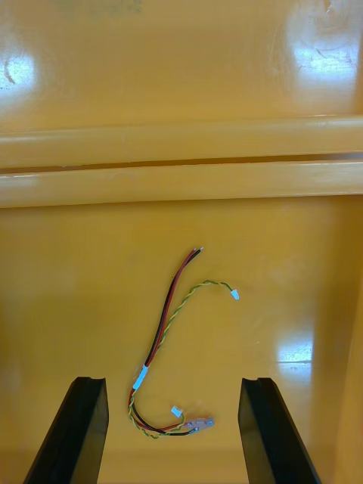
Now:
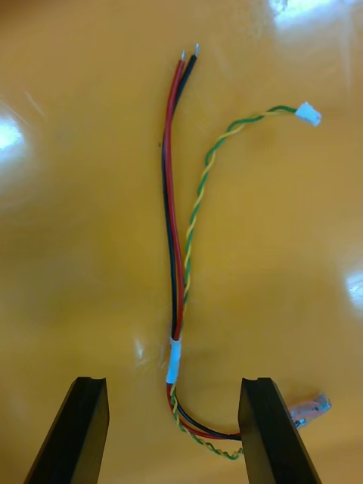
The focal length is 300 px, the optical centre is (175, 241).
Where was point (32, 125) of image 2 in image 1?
[119, 252]
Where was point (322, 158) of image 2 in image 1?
[240, 305]
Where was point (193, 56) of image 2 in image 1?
[199, 250]
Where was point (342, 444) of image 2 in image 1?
[214, 449]
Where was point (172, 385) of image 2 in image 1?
[134, 390]
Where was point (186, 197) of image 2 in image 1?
[176, 302]
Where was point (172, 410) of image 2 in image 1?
[129, 404]
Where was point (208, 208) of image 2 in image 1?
[184, 310]
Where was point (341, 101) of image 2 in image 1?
[253, 286]
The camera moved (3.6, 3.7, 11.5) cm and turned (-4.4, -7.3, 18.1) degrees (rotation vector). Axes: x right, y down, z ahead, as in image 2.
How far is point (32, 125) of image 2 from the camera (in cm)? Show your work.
In image 1: (119, 252)
Lens distortion: small
Without the rotation = (119, 252) rotated by (4.4, 7.3, -18.1) degrees = (160, 240)
Disparity in x = 160 - 32 = 128 px
Pixels from centre = 160 - 175 = -15 px
Depth = (focal length * move right - pixels from centre * move ahead) / disparity = (300 * 3.6 - (-15) * 11.5) / 128 = (1080 - (-172.5)) / 128 = 1252.5 / 128 = 9.8 cm
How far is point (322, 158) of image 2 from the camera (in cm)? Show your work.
In image 1: (240, 305)
Lens distortion: small
Without the rotation = (240, 305) rotated by (4.4, 7.3, -18.1) degrees = (294, 254)
Disparity in y = 254 - 158 = 96 px
Pixels from centre = 254 - 241 = 13 px
Depth = (focal length * move down - pixels from centre * move ahead) / disparity = (300 * 3.7 - 13 * 11.5) / 96 = (1110 - 149.5) / 96 = 960.5 / 96 = 10.0 cm
